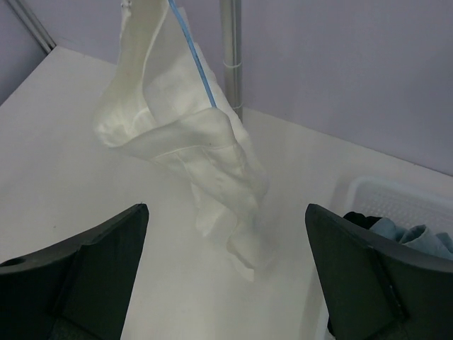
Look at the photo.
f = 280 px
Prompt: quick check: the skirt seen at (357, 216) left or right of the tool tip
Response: right

